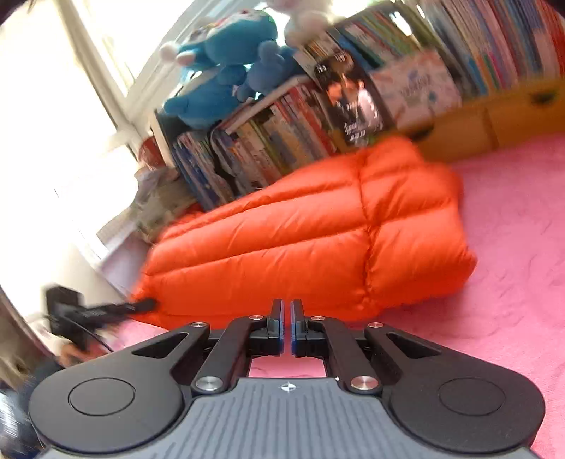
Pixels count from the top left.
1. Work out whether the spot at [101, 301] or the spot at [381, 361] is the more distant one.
spot at [101, 301]
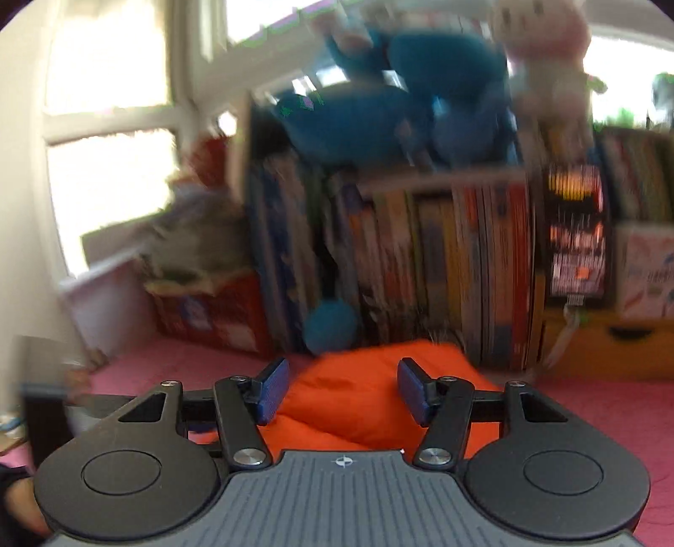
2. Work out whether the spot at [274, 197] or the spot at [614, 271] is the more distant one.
spot at [274, 197]
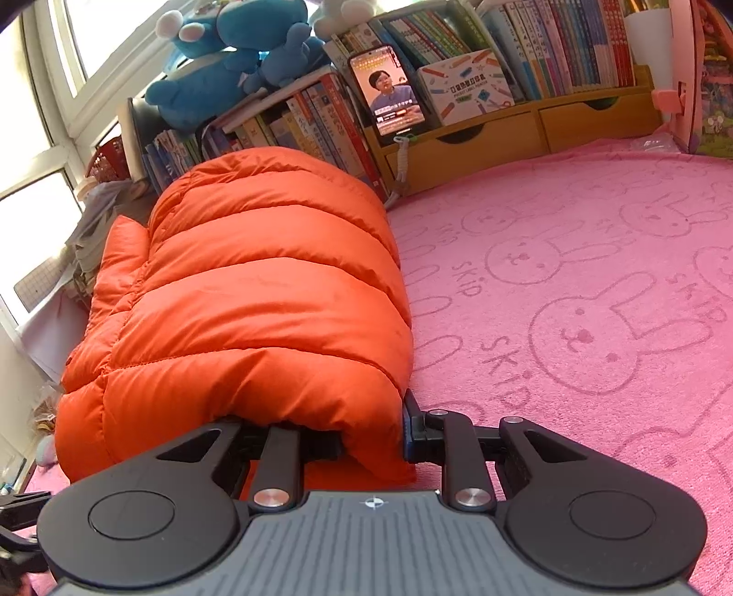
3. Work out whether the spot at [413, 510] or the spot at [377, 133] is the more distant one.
spot at [377, 133]
